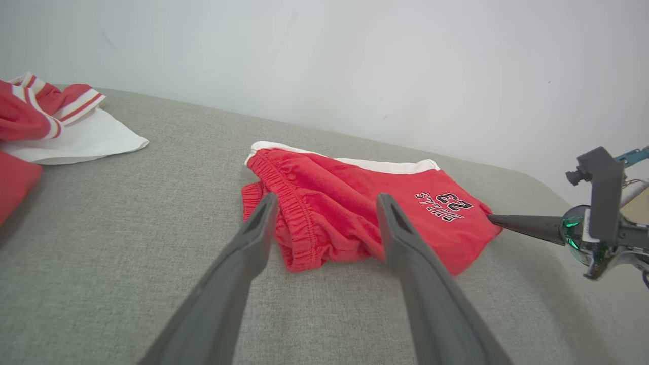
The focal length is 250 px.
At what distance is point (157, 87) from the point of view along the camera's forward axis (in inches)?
18.56

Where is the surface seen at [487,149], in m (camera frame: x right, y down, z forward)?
(0.466, -0.074, 0.708)

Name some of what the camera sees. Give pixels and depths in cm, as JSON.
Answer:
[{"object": "garment", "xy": [324, 212], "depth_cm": 19.2}]

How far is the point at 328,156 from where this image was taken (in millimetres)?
338

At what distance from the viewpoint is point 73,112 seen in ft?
0.786

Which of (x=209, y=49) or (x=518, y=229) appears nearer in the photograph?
(x=518, y=229)

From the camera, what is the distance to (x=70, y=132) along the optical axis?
0.746 feet

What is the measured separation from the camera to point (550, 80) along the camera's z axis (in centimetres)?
59.9

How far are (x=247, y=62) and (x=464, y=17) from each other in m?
0.436

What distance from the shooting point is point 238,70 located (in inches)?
18.81

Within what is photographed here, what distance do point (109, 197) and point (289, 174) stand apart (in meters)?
0.144

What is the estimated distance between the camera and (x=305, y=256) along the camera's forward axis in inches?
6.99

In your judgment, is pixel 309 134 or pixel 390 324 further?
pixel 309 134

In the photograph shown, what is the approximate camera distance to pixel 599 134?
29.02 inches

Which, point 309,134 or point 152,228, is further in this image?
point 309,134

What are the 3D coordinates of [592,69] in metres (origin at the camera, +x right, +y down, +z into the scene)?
(0.680, -0.271, 0.594)

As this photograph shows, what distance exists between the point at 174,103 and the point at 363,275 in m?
0.343

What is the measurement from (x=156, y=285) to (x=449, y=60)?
0.623 metres
